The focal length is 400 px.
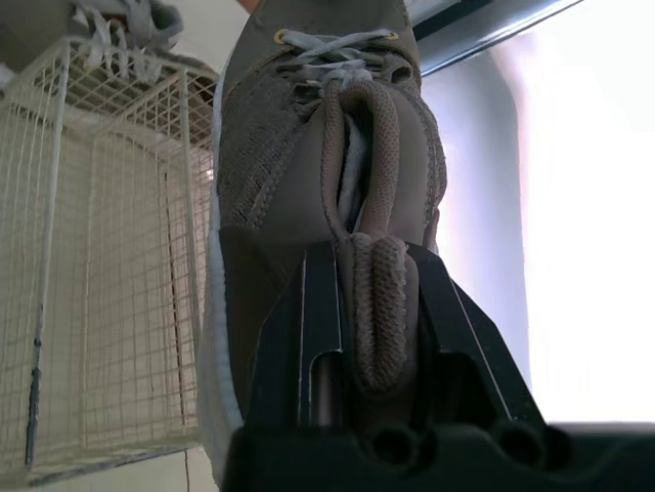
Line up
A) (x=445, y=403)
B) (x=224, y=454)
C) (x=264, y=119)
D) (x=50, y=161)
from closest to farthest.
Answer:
(x=445, y=403)
(x=224, y=454)
(x=264, y=119)
(x=50, y=161)

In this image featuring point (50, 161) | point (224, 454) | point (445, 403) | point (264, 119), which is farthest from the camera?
point (50, 161)

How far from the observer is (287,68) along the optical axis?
14.3 centimetres

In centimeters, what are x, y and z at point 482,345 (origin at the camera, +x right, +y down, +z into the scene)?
(2.5, 1.6, 6.3)

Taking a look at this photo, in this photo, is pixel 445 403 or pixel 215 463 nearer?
pixel 445 403

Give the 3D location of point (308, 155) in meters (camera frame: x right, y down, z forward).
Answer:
(-0.005, -0.025, 0.107)

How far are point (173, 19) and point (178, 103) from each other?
0.136 metres

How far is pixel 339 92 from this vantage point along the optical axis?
0.108 metres

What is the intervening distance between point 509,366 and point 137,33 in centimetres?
47.6

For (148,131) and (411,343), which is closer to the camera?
(411,343)

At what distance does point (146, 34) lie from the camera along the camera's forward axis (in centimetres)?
40.9

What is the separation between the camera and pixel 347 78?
4.40 inches

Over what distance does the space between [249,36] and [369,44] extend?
0.051m

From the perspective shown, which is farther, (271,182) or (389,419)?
(271,182)

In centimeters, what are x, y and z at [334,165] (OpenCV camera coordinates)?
(0.1, -2.1, 10.2)

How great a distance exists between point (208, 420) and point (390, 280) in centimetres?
6.4

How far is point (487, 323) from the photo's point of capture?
6.7 centimetres

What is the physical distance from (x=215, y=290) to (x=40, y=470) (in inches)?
5.90

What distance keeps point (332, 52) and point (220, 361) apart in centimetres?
11.4

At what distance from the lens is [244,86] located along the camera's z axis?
0.143 m

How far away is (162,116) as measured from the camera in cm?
36.2

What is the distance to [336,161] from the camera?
102mm

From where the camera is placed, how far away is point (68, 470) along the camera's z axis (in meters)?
0.176
